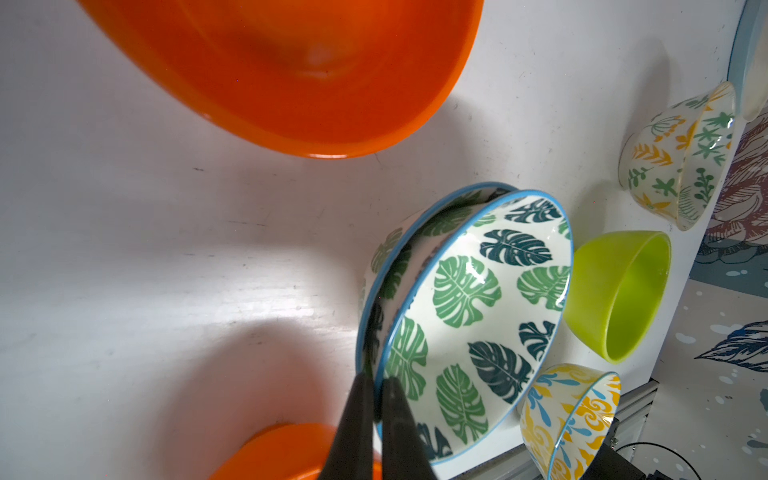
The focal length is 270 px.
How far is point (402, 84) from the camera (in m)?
0.096
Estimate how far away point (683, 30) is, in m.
0.280
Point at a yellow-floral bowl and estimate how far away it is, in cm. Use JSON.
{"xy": [569, 407], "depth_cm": 23.0}
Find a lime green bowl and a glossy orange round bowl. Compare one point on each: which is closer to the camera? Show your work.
Lime green bowl: at (620, 274), depth ~ 20.1 cm
Glossy orange round bowl: at (321, 79), depth ~ 10.9 cm
Compare the depths: 10.9 < 20.1
Answer: glossy orange round bowl
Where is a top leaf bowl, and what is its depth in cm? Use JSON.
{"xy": [473, 329], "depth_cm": 16.8}
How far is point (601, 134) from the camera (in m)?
0.248
